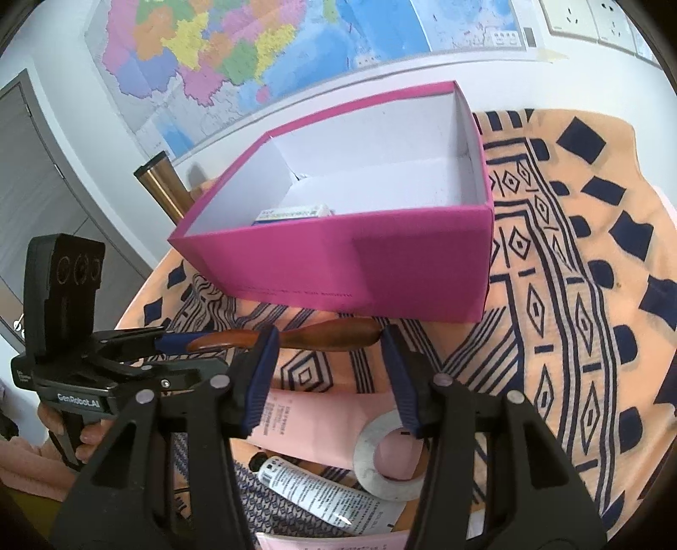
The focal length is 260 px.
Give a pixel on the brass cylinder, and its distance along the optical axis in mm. x=163, y=186, 441 mm
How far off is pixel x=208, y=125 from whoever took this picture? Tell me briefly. Seen from the camera, pixel x=208, y=125 lies at a depth of 448 mm.
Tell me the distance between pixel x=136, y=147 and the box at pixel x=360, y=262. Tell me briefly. The straight-line distance between pixel x=136, y=147 and the box at pixel x=360, y=262 is 824 mm.
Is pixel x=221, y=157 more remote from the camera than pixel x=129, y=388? yes
